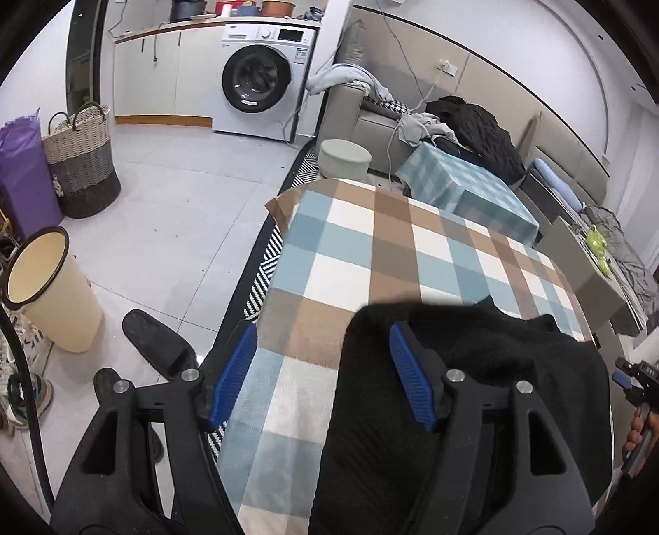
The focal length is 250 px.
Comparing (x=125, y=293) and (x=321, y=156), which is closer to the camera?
(x=125, y=293)

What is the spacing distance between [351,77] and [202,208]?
126.5 centimetres

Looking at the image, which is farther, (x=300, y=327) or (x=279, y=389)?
(x=300, y=327)

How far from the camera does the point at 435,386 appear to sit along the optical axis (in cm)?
6.9

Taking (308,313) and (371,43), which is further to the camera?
(371,43)

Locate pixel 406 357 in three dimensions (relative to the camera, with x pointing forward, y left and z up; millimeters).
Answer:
(87, -32, -37)

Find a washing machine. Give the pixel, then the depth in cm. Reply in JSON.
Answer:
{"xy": [261, 77], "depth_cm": 162.4}

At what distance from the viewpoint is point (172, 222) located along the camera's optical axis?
103.8cm

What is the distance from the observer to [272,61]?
4.786ft

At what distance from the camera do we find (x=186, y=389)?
6.6cm

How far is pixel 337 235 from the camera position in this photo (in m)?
0.361

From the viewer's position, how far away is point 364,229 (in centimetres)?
38.9

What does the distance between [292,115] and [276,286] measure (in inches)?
75.48

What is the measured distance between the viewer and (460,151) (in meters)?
1.435

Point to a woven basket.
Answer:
(80, 161)

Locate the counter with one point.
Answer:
(168,29)

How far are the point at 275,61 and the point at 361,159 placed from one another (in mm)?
1048

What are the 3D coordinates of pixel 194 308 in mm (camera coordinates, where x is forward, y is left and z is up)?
(778, 439, -170)

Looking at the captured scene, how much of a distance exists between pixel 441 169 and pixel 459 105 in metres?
0.999

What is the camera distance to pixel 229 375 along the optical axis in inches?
3.15
